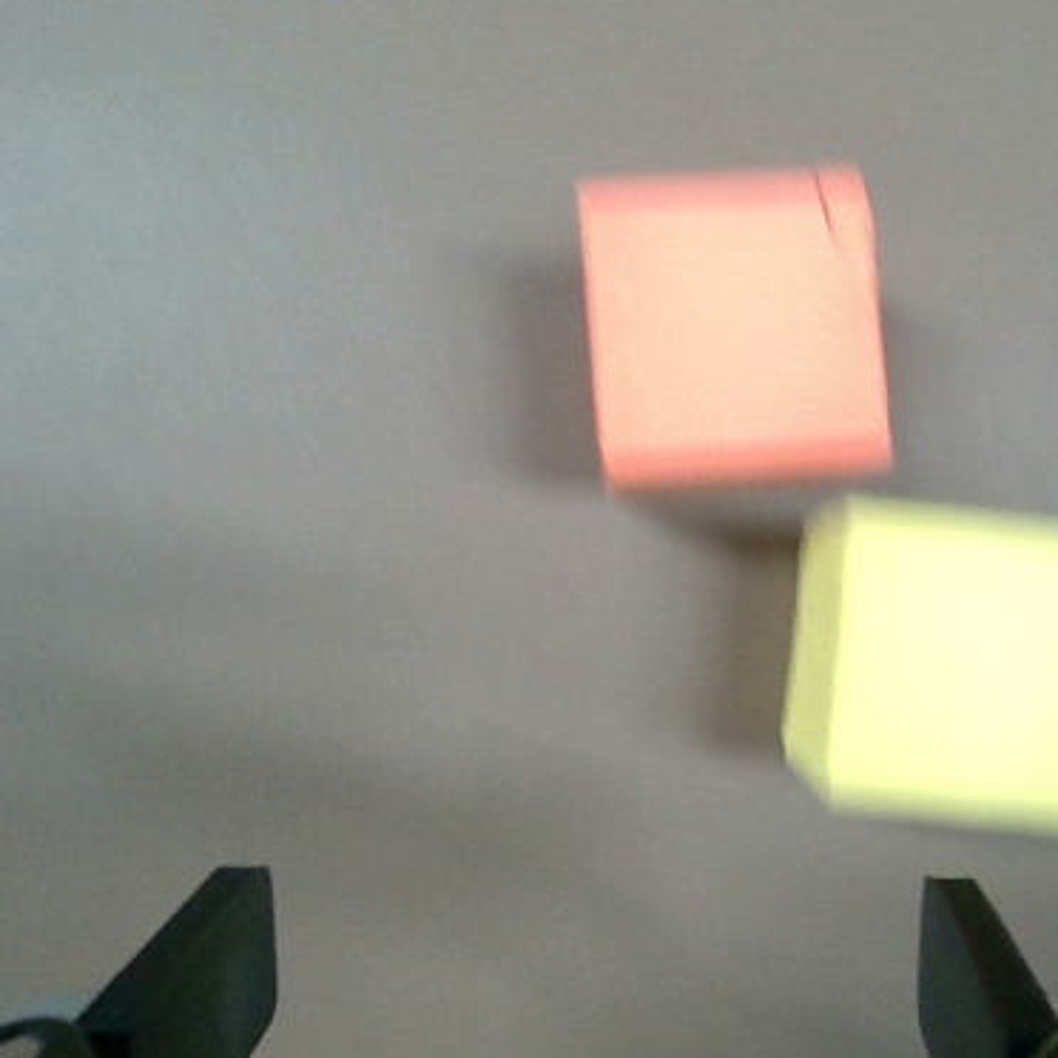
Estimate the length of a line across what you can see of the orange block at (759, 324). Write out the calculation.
Real size: about 6.0 cm
Endpoints: (592, 338), (876, 315)
Size in the image = sqrt((876 - 592)^2 + (338 - 315)^2) = 285 px
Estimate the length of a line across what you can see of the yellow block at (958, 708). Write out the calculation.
Real size: about 6.4 cm
Endpoints: (947, 819), (979, 514)
Size in the image = sqrt((979 - 947)^2 + (819 - 514)^2) = 307 px
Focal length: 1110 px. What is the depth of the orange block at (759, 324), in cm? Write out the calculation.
Depth = focal length * real size / size in the image = 1110 * 6.0 / 285 = 23.4 cm
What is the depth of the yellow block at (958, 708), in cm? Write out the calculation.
Depth = focal length * real size / size in the image = 1110 * 6.4 / 307 = 23.1 cm
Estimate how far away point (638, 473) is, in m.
0.230
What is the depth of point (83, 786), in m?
0.279
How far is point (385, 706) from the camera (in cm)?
28.4
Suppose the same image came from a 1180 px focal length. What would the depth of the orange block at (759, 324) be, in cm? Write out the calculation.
Depth = focal length * real size / size in the image = 1180 * 6.0 / 285 = 24.8 cm
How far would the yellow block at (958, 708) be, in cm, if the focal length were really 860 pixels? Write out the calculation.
Depth = focal length * real size / size in the image = 860 * 6.4 / 307 = 17.9 cm
